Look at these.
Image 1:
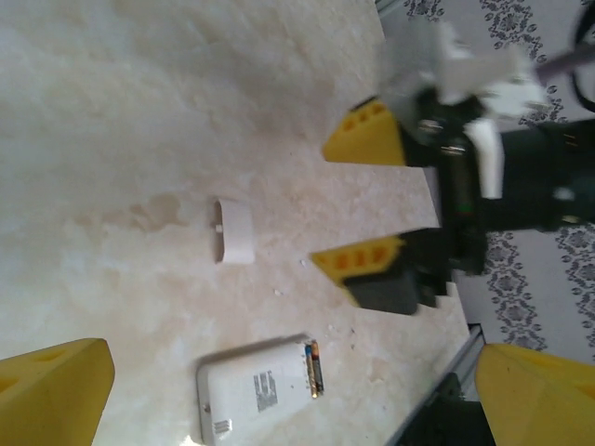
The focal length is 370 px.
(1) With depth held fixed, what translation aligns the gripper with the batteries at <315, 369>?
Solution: Right: 19 millimetres; down: 185 millimetres
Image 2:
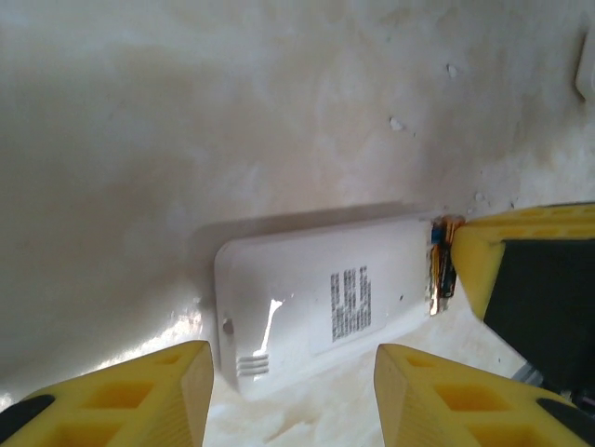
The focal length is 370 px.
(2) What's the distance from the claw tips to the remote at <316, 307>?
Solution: About 38 millimetres
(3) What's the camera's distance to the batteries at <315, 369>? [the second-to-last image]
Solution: About 324 millimetres
